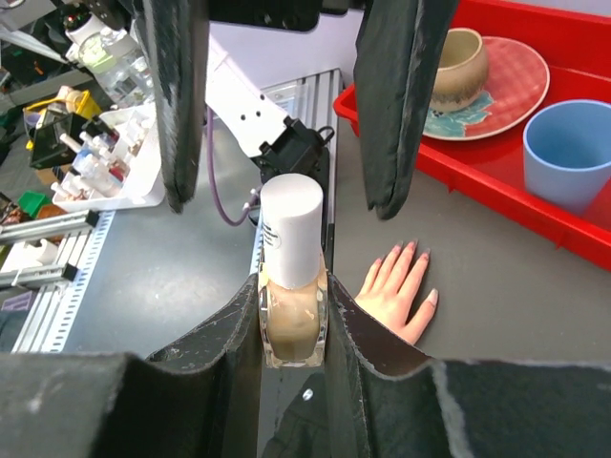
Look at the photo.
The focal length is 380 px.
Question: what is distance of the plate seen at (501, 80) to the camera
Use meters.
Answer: I'd say 0.564 meters.

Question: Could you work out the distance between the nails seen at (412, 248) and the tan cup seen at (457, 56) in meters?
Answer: That's roughly 0.290 meters.

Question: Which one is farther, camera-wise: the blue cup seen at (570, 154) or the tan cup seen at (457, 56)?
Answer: The farther one is the tan cup.

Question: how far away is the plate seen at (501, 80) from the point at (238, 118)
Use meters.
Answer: ~0.408 meters

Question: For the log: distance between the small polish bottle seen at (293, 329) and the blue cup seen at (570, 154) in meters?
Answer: Approximately 0.427 meters.

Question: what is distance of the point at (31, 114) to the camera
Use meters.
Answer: The depth is 2.416 meters.

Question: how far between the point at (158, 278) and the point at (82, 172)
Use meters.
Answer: About 0.267 meters, straight-line.

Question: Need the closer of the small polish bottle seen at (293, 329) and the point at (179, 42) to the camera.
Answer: The point at (179, 42), it seems.

